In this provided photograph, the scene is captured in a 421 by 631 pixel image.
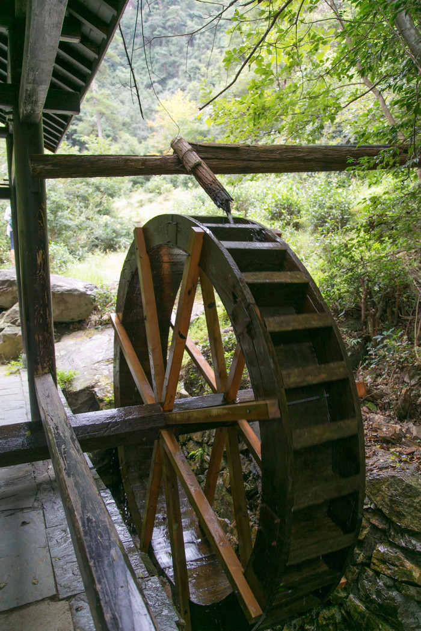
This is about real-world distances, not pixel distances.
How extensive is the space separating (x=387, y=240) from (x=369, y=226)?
2.74ft

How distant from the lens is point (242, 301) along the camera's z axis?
2.19 metres

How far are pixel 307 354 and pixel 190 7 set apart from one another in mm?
31181

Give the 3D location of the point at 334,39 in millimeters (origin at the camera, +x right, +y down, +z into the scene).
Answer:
(1118, -2499, 3877)

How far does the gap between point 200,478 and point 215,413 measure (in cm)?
277

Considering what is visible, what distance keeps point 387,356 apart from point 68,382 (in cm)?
434

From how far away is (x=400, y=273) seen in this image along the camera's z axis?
5082 millimetres

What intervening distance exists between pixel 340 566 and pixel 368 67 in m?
3.78

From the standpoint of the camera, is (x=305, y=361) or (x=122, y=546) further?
(x=305, y=361)

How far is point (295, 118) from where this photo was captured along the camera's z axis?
466 cm

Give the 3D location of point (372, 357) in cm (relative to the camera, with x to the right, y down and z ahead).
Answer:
(189, 49, 500)

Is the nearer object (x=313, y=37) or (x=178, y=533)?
(x=178, y=533)

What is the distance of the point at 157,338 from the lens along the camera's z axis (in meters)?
3.28

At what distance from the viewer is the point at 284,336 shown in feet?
7.92

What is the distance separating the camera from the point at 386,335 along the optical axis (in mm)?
4934

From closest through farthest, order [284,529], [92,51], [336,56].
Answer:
[284,529] < [92,51] < [336,56]

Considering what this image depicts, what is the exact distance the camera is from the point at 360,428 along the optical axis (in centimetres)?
222

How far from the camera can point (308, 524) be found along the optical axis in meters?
2.24

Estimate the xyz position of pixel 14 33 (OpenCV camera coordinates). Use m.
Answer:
(-1.36, -1.96, 2.97)

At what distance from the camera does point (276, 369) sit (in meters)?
2.03

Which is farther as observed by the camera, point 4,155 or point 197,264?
point 4,155

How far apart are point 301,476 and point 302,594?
592mm

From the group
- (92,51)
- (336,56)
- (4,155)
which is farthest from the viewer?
(4,155)
